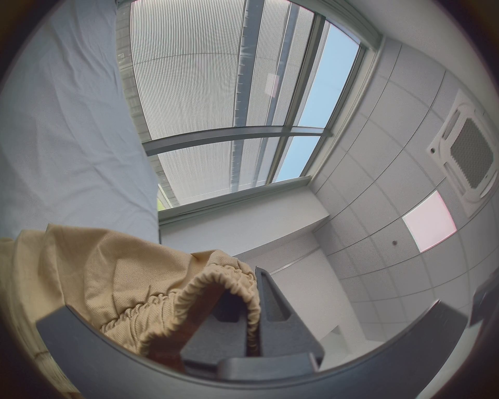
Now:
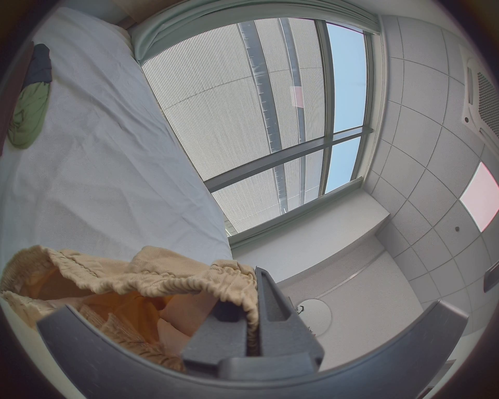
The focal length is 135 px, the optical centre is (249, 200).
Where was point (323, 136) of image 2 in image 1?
[282, 125]
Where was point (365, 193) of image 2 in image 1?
[309, 191]
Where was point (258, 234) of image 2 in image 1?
[195, 212]
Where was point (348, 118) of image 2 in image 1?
[312, 116]
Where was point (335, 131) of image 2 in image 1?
[296, 124]
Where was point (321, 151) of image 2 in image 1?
[277, 139]
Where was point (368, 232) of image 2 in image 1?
[306, 227]
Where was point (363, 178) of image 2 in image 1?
[312, 177]
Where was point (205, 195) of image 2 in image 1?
[137, 155]
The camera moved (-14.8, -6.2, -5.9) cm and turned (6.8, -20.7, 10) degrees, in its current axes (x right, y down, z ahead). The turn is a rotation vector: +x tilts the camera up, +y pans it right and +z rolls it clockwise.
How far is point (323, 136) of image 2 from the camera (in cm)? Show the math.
In image 1: (282, 125)
Lens distortion: too large to triangulate
Estimated depth ≈ 156.1 cm
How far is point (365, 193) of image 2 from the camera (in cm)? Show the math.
In image 1: (309, 191)
Lens distortion: too large to triangulate
Estimated depth ≈ 213.9 cm
